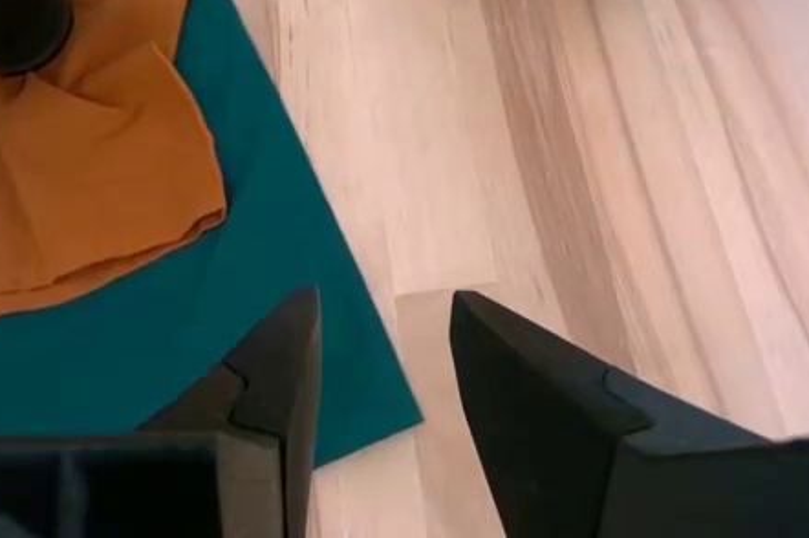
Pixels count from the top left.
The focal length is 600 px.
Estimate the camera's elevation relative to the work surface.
About 0.268 metres
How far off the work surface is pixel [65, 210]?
About 0.018 metres
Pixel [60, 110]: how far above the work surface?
About 0.019 metres
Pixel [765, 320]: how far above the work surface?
About 0.000 metres
